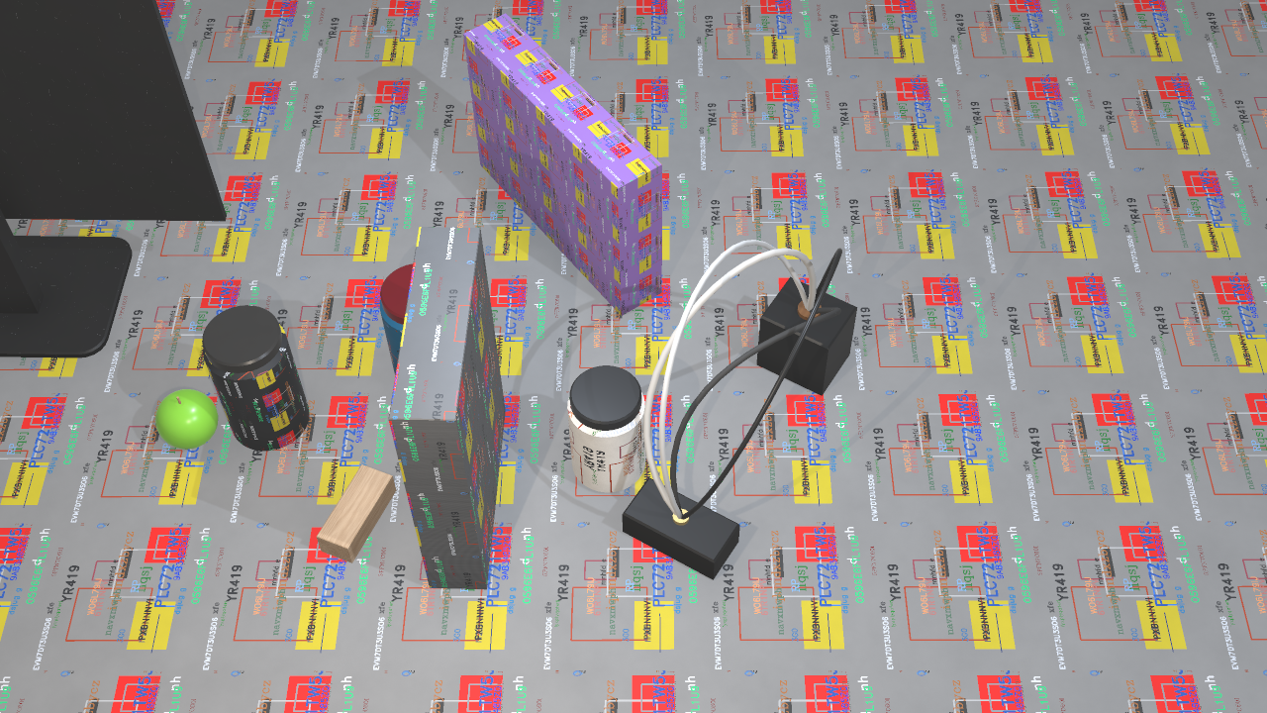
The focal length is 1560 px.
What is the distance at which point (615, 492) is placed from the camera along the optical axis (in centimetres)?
158.9

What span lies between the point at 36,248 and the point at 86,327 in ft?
0.466

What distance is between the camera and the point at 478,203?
1831 mm

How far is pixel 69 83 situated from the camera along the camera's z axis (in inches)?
58.38

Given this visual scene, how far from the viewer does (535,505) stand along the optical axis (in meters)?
1.581

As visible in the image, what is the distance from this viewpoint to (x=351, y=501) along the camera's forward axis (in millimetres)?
1552

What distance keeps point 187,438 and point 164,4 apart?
2.399ft

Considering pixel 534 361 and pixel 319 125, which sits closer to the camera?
pixel 534 361

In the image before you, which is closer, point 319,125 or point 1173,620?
point 1173,620

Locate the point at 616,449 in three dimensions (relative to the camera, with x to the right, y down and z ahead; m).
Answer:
(-0.017, 0.090, 1.520)

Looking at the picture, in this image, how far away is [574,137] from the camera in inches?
63.16

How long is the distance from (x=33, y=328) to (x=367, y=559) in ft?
1.604

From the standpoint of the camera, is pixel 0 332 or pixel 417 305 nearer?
pixel 417 305

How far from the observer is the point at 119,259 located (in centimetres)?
177.2

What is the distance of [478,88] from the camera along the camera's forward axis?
1746 millimetres

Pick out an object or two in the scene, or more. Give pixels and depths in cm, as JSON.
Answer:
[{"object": "box", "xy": [567, 163], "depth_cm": 163.8}]

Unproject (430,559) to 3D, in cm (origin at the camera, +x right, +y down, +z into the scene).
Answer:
(-19.3, 19.2, 147.9)

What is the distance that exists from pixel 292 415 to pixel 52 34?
1.423 ft
